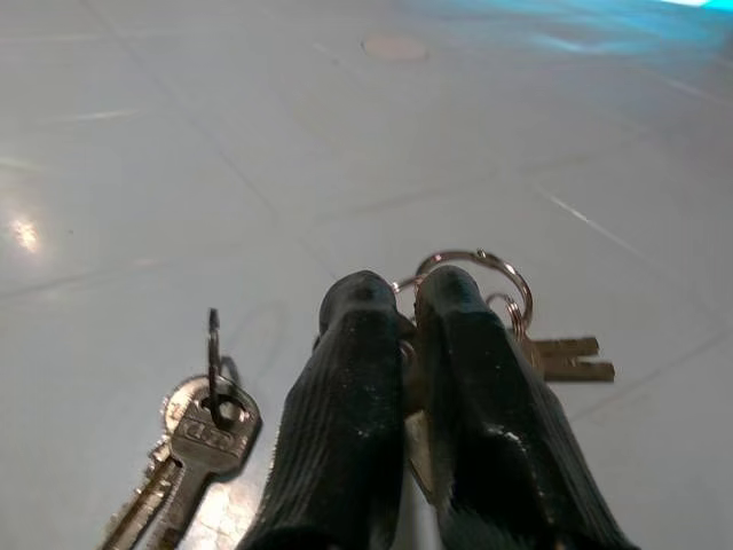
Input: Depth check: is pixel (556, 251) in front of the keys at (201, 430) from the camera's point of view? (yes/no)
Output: no
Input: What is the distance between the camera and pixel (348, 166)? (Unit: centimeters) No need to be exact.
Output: 21 cm
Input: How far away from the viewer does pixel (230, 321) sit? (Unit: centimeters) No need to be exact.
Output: 14 cm
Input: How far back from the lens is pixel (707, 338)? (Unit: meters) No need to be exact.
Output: 0.16 m
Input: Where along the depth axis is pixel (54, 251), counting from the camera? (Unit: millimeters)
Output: 151 mm
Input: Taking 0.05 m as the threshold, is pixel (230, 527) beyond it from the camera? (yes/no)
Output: yes
